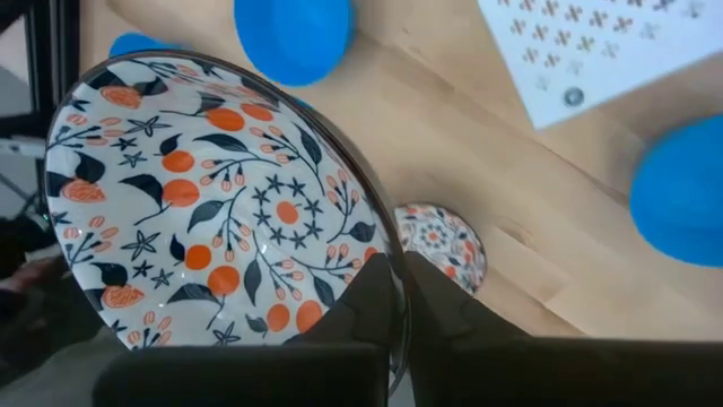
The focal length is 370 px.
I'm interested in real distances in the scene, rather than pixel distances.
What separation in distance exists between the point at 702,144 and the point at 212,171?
35.5 cm

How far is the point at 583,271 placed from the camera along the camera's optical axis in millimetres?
363

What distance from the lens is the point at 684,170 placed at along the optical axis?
29.2 centimetres

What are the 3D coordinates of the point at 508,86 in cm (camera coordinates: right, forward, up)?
(13.4, 32.2, 10.6)

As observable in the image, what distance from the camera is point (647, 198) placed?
0.961ft

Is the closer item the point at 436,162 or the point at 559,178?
the point at 559,178

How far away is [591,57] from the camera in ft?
0.592

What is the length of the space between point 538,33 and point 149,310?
0.741 feet

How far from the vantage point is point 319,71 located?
0.354 meters

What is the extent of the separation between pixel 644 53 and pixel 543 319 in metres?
0.311

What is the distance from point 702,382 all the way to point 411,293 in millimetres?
51

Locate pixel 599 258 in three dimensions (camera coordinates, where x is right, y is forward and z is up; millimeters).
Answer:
(235, 352, -51)

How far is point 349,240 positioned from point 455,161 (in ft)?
0.859

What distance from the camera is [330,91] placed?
1.275 feet

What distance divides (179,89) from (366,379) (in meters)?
0.121

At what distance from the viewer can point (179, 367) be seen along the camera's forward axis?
0.034 metres

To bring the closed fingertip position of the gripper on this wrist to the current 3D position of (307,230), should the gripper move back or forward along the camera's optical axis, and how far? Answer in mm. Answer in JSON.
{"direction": "forward", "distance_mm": 35}

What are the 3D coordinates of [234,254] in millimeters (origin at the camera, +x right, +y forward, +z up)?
(-53, 156, -21)

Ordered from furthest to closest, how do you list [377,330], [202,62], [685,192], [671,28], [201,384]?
[685,192] > [671,28] > [202,62] > [377,330] > [201,384]

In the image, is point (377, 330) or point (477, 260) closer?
point (377, 330)

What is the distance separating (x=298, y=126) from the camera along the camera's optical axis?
0.380 ft

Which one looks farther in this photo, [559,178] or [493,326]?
[559,178]

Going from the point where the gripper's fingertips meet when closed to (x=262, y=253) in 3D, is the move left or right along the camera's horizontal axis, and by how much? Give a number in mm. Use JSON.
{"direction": "left", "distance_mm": 51}

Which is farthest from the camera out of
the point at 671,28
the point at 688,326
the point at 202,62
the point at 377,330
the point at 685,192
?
the point at 688,326

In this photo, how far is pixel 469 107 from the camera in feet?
1.122

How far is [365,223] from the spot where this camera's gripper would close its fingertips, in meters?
0.022

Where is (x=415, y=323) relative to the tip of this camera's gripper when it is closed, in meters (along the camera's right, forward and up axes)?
(0.002, -0.030, -0.007)
